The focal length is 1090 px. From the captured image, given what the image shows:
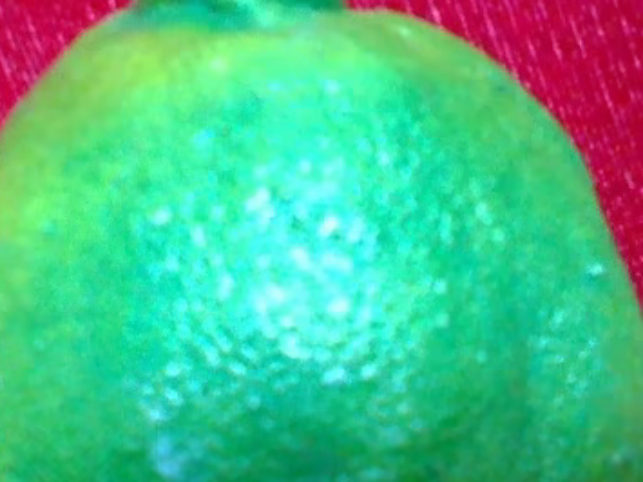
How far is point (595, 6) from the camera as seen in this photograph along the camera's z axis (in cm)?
13.3

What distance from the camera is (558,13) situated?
13.2 centimetres

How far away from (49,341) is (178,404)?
0.42 inches

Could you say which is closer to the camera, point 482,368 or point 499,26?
point 482,368

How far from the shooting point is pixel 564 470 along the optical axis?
8.3 centimetres

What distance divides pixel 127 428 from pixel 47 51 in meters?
0.067

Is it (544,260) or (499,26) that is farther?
(499,26)

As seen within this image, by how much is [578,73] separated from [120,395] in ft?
0.261

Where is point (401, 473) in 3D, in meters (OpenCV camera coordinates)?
(0.005, 0.016, 0.077)

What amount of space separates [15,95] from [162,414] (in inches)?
2.61

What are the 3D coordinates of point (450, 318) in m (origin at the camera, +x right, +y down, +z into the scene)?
(0.009, 0.005, 0.079)

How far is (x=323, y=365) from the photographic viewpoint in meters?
0.076

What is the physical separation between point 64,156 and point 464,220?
1.17 inches

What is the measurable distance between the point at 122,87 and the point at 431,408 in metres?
0.032

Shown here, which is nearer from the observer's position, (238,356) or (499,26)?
(238,356)

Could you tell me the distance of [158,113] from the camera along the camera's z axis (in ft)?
0.257

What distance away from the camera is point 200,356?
0.075 meters

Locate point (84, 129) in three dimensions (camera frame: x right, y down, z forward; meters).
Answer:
(-0.018, -0.008, 0.080)

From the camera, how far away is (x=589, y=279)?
0.088 metres

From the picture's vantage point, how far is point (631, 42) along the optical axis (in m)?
0.134

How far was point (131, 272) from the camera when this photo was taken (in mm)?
76
